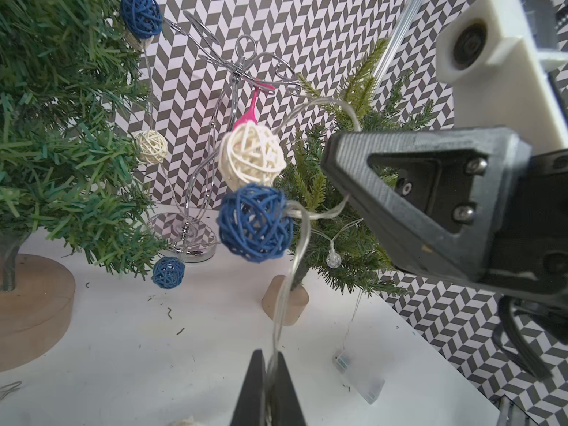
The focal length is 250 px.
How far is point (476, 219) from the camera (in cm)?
10.4
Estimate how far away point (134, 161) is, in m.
0.209
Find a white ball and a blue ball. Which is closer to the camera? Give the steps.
White ball: pixel (150, 139), depth: about 23.3 cm
Blue ball: pixel (141, 13), depth: about 17.5 cm
Compare the depths: 17.5 < 23.3
Closer to the camera: blue ball
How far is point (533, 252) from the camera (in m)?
0.092
